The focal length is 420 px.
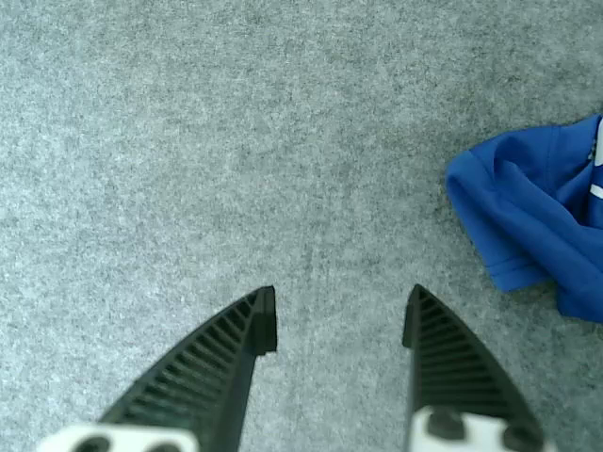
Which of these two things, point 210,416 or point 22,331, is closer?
point 210,416

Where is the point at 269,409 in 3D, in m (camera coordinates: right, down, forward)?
(-0.020, 0.122, 0.286)

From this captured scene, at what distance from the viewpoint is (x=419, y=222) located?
279 mm

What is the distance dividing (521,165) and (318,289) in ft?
0.49

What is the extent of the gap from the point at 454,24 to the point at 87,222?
290 mm

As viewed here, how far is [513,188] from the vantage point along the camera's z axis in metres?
0.25

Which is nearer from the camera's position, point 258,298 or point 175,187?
point 258,298

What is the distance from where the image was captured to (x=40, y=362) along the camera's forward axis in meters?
0.31

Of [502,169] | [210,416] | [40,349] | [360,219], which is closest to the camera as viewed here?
[210,416]

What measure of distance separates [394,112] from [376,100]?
0.048ft

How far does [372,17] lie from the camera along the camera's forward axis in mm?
290

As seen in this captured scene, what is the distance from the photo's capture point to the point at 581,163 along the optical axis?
0.26 m

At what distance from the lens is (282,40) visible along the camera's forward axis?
29.8 cm

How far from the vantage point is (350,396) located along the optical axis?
0.28 metres

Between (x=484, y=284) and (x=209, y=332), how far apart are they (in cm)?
21.5

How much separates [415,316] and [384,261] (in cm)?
16.7

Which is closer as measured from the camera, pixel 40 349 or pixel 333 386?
pixel 333 386

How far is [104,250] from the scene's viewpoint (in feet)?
1.01

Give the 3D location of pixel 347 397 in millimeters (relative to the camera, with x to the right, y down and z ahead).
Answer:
(31, 112, 278)

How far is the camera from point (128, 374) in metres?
0.30

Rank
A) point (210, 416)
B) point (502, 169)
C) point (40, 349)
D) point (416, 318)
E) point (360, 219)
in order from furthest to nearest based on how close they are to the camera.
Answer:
point (40, 349)
point (360, 219)
point (502, 169)
point (416, 318)
point (210, 416)

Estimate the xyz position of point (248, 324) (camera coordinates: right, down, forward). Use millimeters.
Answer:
(-14, 26, 114)

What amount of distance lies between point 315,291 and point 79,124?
8.34 inches
